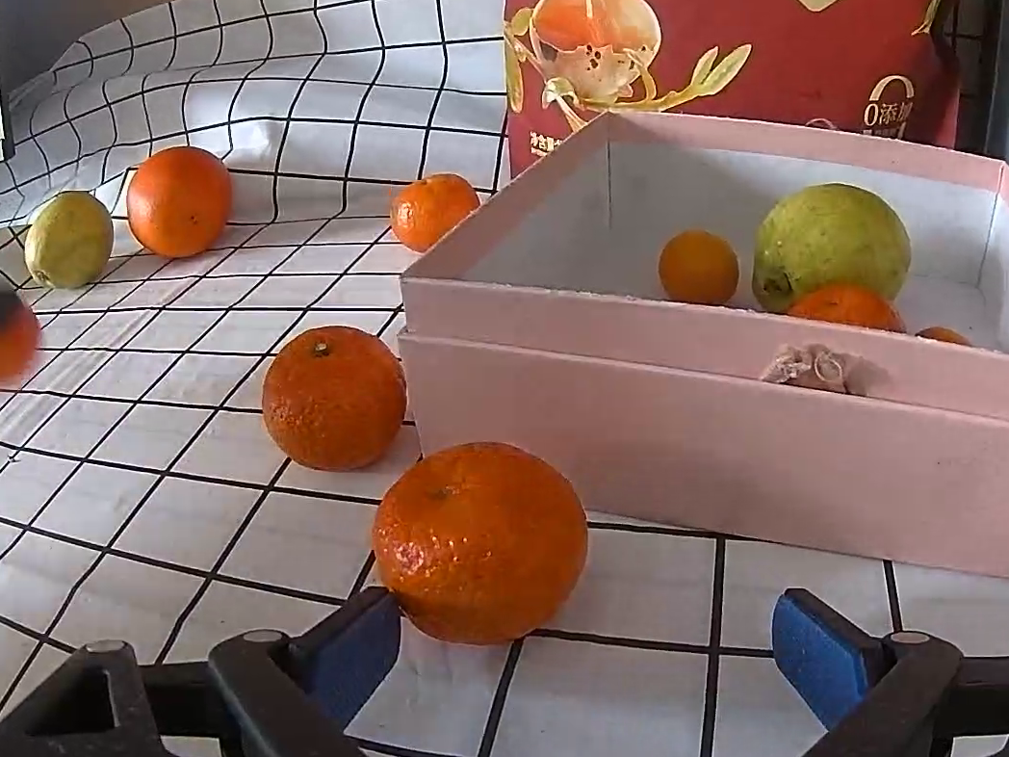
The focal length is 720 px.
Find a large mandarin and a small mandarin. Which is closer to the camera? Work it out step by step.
Large mandarin: at (480, 541), depth ≈ 14.2 cm
Small mandarin: at (434, 211), depth ≈ 33.9 cm
Comparison: 14.2 < 33.9
Closer: large mandarin
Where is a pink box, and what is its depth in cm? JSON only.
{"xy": [769, 445], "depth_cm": 17.2}
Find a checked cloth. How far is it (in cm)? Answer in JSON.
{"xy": [47, 512], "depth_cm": 20.9}
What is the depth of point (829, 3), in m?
0.268
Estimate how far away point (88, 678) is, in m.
0.070
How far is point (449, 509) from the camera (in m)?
0.146
